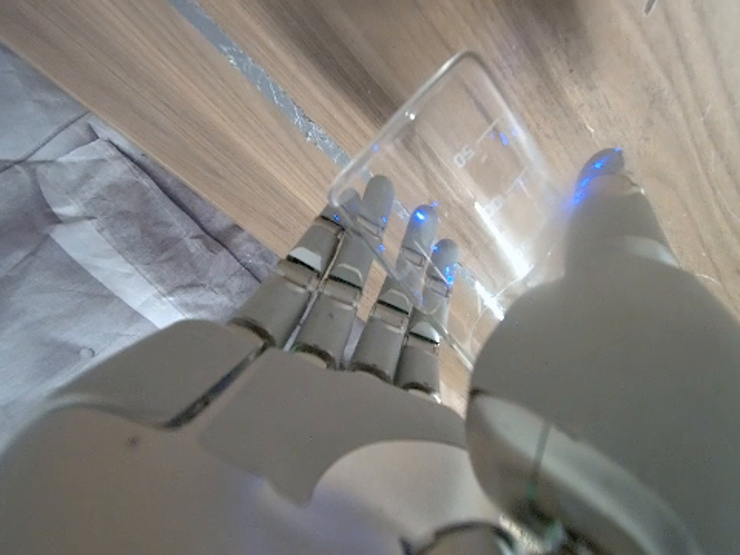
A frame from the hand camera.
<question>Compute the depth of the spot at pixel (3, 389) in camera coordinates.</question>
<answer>about 32.4 centimetres</answer>
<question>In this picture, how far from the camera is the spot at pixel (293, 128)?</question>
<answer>about 26.0 centimetres</answer>
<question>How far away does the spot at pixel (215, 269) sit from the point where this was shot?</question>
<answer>about 44.0 centimetres</answer>
